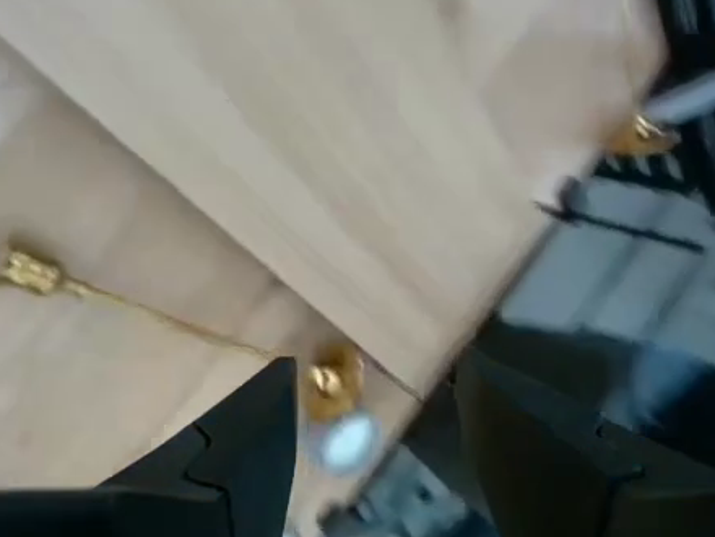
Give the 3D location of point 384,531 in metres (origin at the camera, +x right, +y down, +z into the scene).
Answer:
(0.028, 0.282, 0.559)

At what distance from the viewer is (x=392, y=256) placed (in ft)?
1.303

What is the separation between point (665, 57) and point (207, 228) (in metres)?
0.555

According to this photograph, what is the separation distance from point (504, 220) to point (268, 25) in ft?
0.872

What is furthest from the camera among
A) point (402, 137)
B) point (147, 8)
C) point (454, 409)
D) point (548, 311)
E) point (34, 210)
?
point (548, 311)

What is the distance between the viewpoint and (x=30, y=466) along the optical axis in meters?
0.325

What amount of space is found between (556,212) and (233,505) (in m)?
0.575

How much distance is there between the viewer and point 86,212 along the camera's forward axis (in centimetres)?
30.1

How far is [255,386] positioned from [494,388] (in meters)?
0.040

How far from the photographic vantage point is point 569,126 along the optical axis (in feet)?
1.793

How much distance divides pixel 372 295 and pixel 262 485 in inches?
12.77

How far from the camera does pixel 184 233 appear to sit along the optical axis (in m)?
0.341

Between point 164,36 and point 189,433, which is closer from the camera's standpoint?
point 189,433

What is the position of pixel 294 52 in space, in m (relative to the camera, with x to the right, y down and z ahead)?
(-0.036, -0.124, 0.302)

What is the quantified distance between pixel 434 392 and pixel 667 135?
352mm

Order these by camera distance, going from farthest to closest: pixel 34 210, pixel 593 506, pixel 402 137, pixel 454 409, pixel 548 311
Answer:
pixel 548 311 > pixel 454 409 > pixel 402 137 > pixel 34 210 > pixel 593 506

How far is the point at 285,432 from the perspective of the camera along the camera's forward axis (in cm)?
8.8

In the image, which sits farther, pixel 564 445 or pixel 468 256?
pixel 468 256

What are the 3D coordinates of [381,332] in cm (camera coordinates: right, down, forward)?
(1.8, 5.1, 41.4)

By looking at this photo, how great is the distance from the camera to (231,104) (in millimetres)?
289

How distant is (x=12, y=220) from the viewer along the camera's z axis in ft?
0.917

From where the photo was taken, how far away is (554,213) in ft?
1.902

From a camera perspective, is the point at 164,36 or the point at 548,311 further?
the point at 548,311
